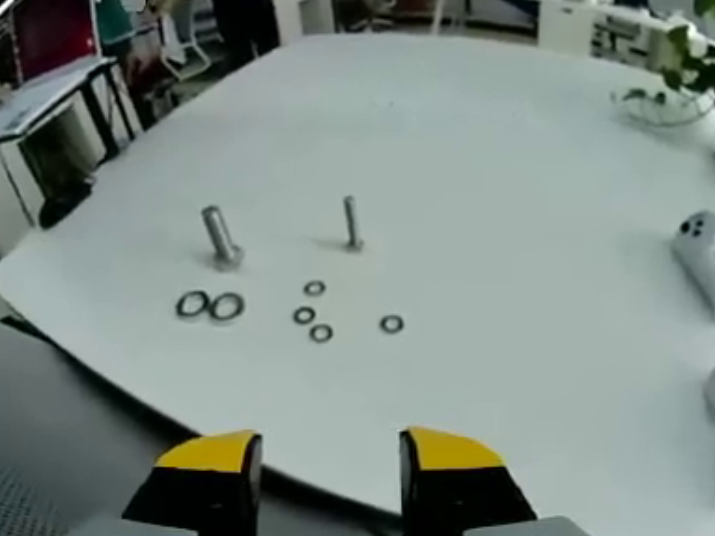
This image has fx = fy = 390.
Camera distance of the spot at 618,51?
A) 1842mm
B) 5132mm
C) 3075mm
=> C
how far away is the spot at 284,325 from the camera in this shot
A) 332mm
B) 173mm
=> A
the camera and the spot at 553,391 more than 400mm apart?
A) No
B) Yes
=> A
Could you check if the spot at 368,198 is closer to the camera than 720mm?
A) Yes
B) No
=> A
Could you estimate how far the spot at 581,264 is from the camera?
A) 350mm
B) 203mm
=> A
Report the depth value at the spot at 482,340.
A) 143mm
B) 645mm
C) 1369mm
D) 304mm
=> D
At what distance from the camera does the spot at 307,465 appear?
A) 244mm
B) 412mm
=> A
